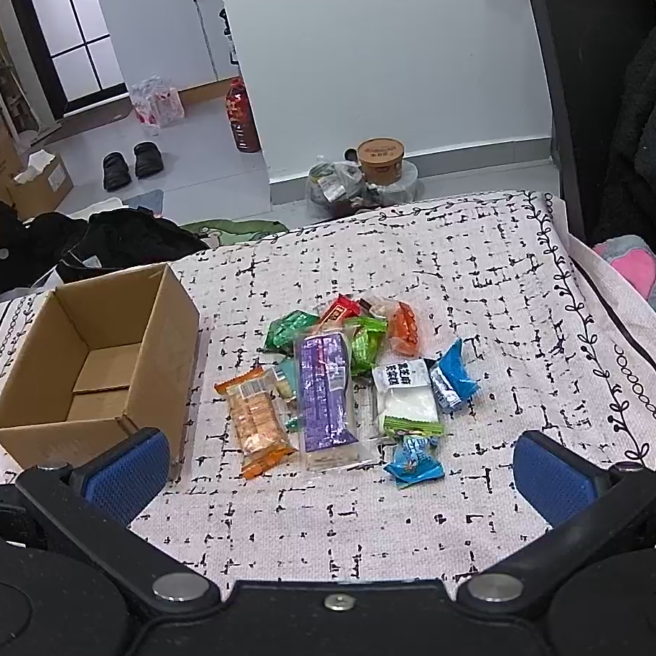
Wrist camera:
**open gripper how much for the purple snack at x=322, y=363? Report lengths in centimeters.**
A grasp on the purple snack at x=322, y=363 requires a jaw opening of about 4.2 centimeters.

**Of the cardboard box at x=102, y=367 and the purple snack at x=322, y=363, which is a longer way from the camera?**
Between the cardboard box at x=102, y=367 and the purple snack at x=322, y=363, the more distant from the lens is the cardboard box.

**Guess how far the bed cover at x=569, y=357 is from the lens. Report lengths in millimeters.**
Relative to the camera, the bed cover at x=569, y=357 sits at a depth of 421 millimeters.

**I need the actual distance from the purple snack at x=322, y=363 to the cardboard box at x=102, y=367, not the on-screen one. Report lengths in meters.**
The 3D distance between the purple snack at x=322, y=363 and the cardboard box at x=102, y=367 comes to 0.276 meters.

